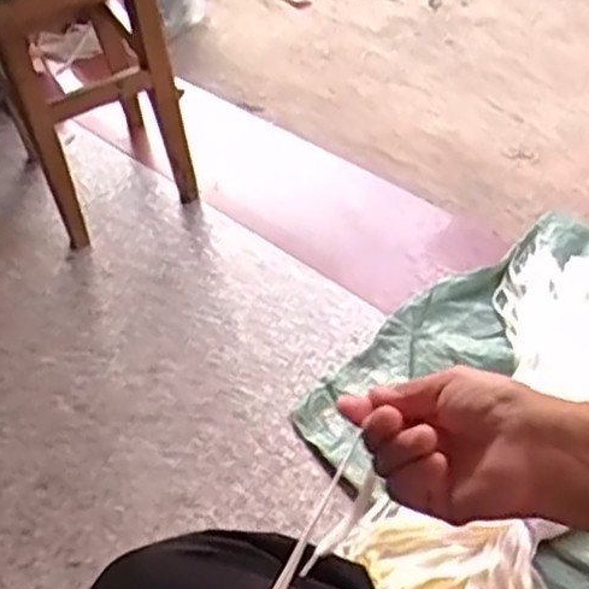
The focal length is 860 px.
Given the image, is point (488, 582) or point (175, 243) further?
point (175, 243)

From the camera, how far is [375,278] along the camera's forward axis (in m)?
1.30

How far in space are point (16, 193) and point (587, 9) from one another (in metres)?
1.55

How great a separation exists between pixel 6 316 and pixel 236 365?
369mm

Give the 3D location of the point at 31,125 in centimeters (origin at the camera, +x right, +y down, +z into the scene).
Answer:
(-37.3, -23.9, 119.5)

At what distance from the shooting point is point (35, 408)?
3.651 ft

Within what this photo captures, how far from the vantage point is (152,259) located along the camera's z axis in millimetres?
1316

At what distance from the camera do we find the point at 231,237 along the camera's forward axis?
134.1 cm

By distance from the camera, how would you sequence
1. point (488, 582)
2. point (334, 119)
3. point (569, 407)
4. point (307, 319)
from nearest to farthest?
1. point (569, 407)
2. point (488, 582)
3. point (307, 319)
4. point (334, 119)

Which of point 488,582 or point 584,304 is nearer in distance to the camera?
point 488,582

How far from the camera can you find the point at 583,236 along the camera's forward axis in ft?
4.18

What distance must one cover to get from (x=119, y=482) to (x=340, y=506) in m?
0.26

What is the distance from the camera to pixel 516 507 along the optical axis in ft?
1.42

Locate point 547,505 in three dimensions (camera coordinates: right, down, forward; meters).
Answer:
(0.122, 0.101, 0.424)

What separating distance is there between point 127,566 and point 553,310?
82.7 cm

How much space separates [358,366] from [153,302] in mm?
327

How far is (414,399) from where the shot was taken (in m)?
0.48

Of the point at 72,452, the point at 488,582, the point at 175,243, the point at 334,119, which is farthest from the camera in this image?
the point at 334,119

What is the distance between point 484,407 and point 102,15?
113.4 cm

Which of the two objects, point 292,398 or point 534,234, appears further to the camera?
point 534,234

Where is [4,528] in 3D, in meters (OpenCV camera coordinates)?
(-0.330, 0.265, 0.983)

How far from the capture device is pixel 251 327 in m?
1.20

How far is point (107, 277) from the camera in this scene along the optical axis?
1301 millimetres
